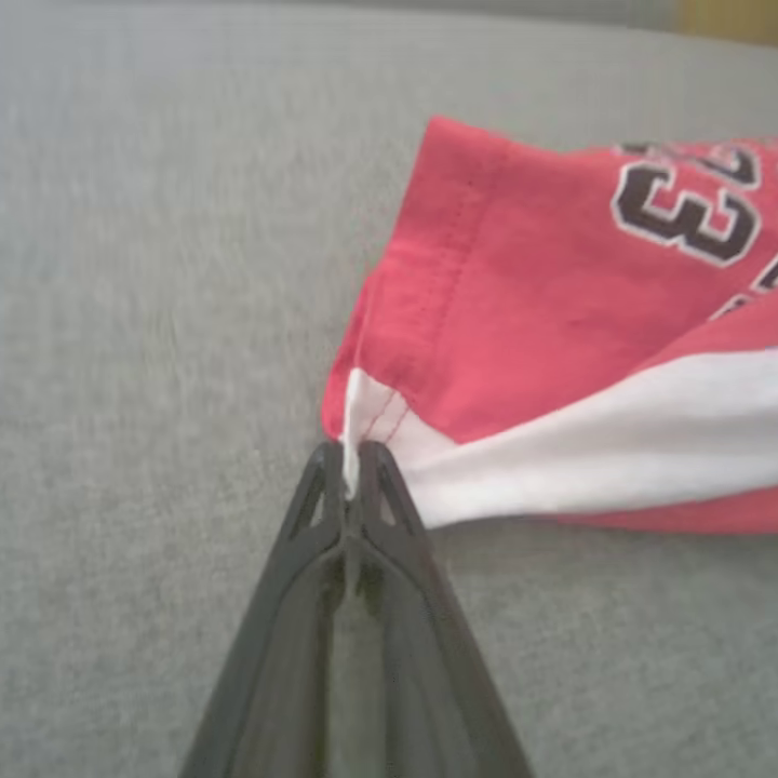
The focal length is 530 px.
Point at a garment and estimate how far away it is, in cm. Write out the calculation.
Location: (693, 336)
Edge pixels: (681, 529), (684, 145)
Size in pixels = √((684 − 681)² + (529 − 145)²) = 384 px
Actual size ≈ 8.4 cm
Depth = focal length × actual size ÷ size in pixels = 530 × 8.4 ÷ 384 = 11.6 cm
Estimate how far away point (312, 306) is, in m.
0.133
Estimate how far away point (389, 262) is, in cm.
11.6
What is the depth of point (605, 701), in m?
0.101
